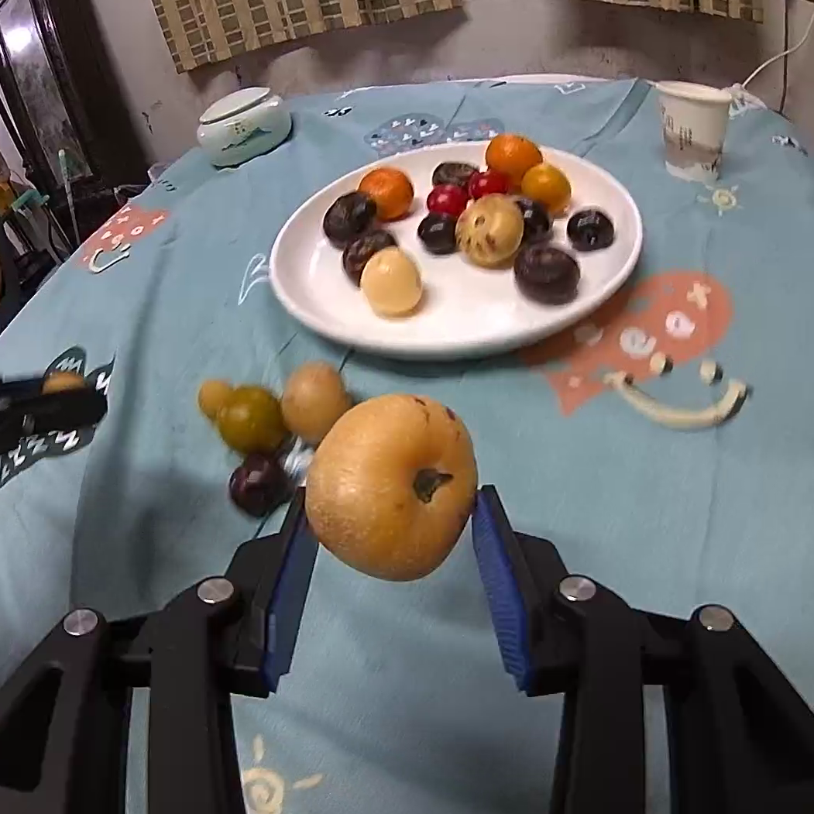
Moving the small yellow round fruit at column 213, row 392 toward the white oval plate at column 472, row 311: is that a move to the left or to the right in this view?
right
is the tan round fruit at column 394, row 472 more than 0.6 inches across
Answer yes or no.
yes
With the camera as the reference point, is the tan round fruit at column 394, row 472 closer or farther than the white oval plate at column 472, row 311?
closer
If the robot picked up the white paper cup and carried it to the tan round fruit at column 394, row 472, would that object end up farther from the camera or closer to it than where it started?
closer
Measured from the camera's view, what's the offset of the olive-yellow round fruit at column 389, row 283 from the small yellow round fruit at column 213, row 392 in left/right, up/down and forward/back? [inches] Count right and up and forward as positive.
(4.1, 2.5, 0.4)
